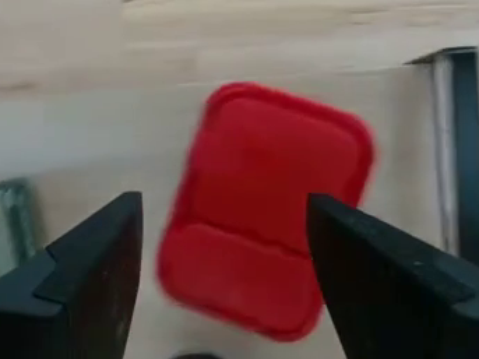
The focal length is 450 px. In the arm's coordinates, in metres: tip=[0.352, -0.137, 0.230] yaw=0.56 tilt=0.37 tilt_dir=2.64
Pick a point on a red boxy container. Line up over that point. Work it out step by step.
Red boxy container: at (281, 147)
Where the gripper would land: (235, 200)
Gap right in the image ≈ 0.012 m
Gap up in the image ≈ 0.015 m
Image right, in the arm's axes = (cos(yaw), sin(yaw)) = (cos(0.56), sin(0.56)) = (0.847, 0.531)
Image up, in the arm's axes = (-sin(yaw), cos(yaw)) = (-0.531, 0.847)
Move = gap right × image right + gap up × image up = 0.012 × (0.847, 0.531) + 0.015 × (-0.531, 0.847) = (0.002, 0.019) m
Target = tip + move = (0.352, -0.137) + (0.002, 0.019) = (0.354, -0.118) m
Length of the move = √(0.002² + 0.019²) = 0.019 m
Lined up already (within 0.02 m)? 0.019 < 0.02, so yes
